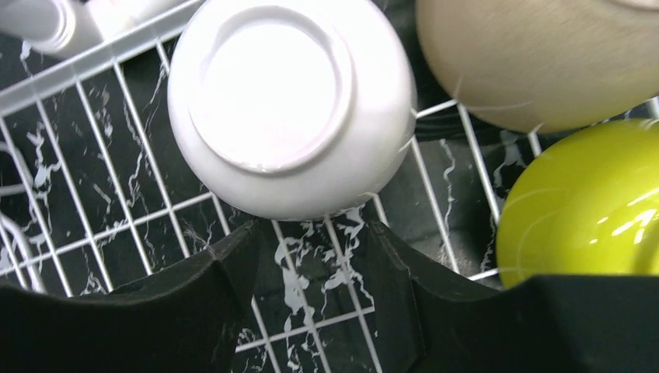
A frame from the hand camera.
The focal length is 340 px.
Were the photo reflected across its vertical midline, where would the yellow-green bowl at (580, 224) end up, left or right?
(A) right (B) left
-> B
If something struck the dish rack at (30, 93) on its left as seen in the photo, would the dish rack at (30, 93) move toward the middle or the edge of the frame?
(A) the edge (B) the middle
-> B
